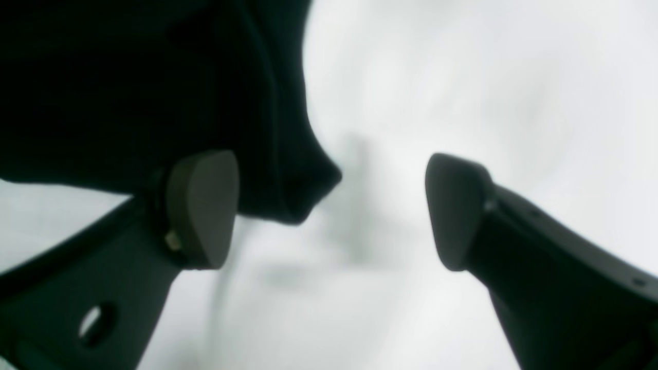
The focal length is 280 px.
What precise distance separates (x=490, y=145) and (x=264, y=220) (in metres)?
0.156

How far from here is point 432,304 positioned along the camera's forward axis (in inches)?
7.76

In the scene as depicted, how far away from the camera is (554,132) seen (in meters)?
0.179

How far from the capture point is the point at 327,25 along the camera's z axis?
0.173 meters

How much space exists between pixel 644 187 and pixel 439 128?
5.66 inches

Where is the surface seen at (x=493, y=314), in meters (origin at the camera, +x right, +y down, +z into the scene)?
(0.115, 0.091, 0.197)

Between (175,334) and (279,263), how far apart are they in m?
0.096

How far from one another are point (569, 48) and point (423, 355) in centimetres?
22.5

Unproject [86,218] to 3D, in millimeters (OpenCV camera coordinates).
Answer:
(-163, 22, 188)

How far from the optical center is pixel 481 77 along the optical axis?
0.175 metres

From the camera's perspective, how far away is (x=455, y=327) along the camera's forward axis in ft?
0.654

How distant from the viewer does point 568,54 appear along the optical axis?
17.2cm

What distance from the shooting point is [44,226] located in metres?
0.193

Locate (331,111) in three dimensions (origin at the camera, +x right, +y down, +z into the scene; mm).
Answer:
(1, -47, 180)

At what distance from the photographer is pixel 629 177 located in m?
0.183

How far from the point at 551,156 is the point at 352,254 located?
5.70 inches

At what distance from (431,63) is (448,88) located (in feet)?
0.061

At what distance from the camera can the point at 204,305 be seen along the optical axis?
201 millimetres
